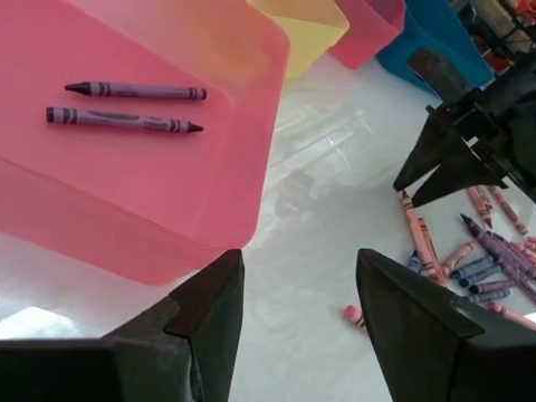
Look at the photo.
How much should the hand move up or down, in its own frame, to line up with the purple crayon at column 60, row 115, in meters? up by 0.034 m
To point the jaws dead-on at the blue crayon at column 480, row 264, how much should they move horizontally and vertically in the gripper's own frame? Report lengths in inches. right by 8.5 in / down by 5.2 in
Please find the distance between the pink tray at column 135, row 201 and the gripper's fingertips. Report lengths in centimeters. 12.7 cm
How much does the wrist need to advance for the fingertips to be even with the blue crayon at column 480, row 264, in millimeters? 239 mm
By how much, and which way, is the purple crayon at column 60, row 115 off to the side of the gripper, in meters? left by 0.123 m
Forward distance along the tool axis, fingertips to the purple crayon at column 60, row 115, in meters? 0.103 m
